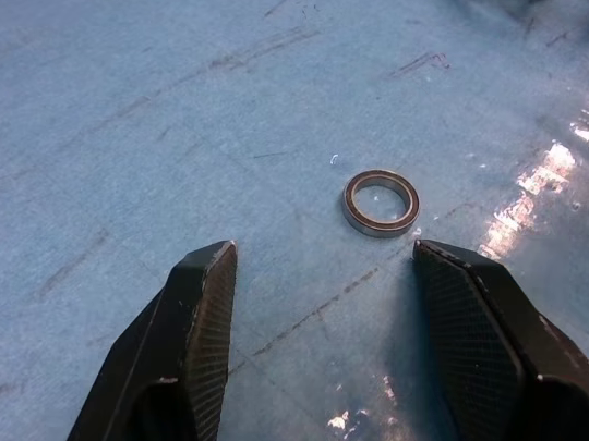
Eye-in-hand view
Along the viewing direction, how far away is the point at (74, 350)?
~9.1 centimeters

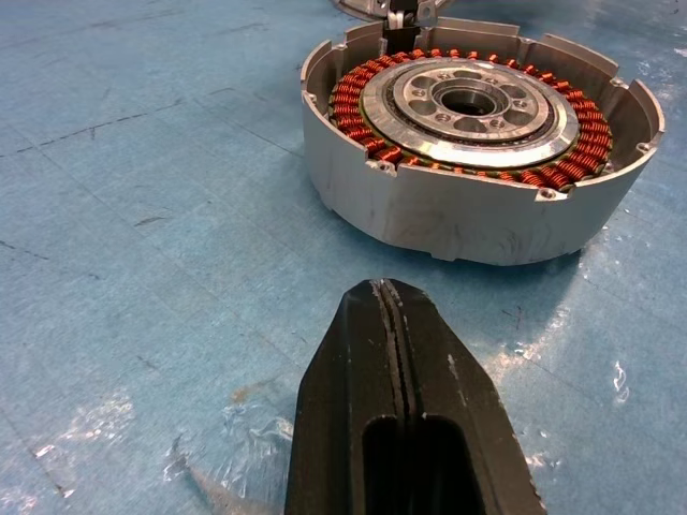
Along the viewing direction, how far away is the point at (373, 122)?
~11.7 centimeters

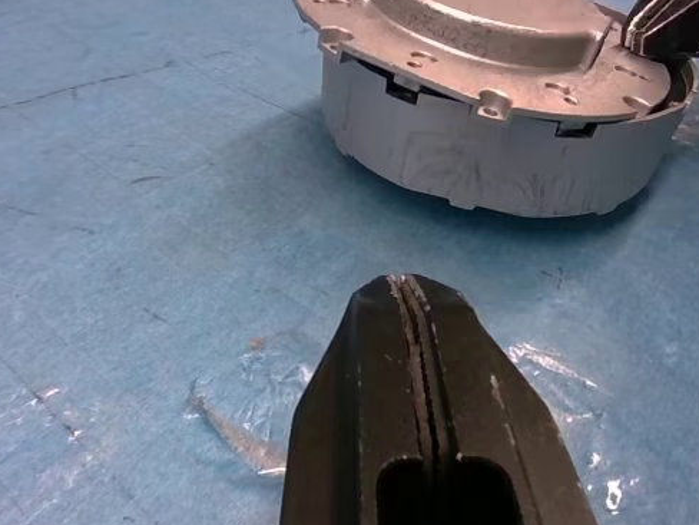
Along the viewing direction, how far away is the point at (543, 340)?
~11.5 centimeters

